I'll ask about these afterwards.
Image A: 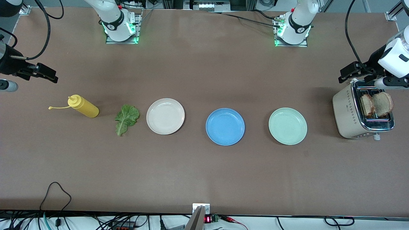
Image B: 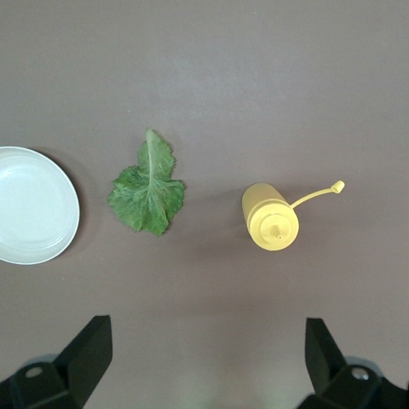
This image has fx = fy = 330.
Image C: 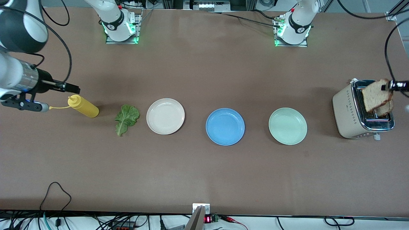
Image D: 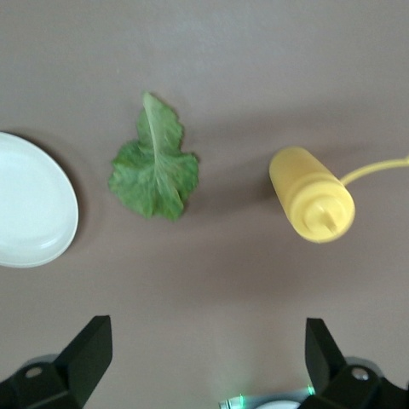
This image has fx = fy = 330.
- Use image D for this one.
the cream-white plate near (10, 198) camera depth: 47 centimetres
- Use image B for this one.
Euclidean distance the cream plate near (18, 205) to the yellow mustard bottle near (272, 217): 44 centimetres
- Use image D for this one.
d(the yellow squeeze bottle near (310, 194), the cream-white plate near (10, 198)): 42 centimetres
